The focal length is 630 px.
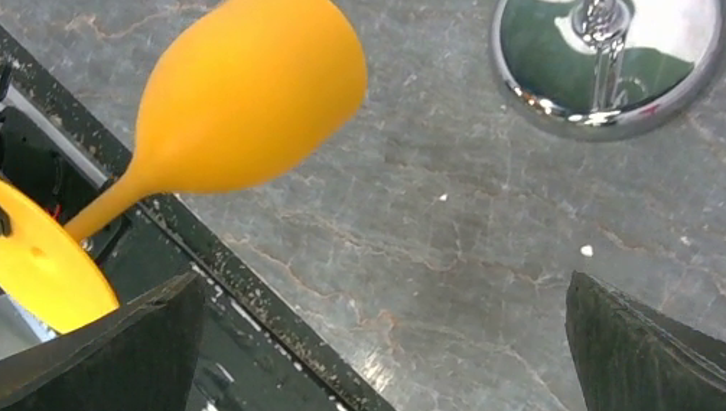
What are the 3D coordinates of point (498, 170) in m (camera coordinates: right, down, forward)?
(0.090, -0.023, 0.407)

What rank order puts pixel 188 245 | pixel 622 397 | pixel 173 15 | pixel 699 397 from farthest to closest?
pixel 173 15
pixel 188 245
pixel 622 397
pixel 699 397

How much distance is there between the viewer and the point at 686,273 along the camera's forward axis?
0.348 metres

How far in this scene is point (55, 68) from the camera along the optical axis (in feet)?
1.944

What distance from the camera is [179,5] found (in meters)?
0.558

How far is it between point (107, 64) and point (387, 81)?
0.896ft

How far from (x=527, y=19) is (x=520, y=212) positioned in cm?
13.0

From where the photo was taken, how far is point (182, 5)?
1.827 feet

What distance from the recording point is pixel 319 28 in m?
0.282

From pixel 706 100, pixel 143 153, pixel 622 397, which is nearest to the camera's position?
pixel 622 397

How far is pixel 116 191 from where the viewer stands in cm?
23.8

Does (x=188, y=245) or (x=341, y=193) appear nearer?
(x=341, y=193)

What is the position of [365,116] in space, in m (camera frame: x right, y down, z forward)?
(0.003, -0.065, 0.456)

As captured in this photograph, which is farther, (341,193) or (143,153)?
(341,193)

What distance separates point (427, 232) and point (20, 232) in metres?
0.258

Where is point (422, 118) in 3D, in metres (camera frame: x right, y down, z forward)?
(0.042, -0.061, 0.438)

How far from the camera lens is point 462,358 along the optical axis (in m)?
0.380

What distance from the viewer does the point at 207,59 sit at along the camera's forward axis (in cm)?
25.8

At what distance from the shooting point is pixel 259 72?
261mm

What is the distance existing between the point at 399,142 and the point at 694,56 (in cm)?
19.3

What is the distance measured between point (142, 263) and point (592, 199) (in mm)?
332

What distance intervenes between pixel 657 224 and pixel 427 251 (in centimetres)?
14.1

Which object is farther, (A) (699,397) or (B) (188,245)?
(B) (188,245)
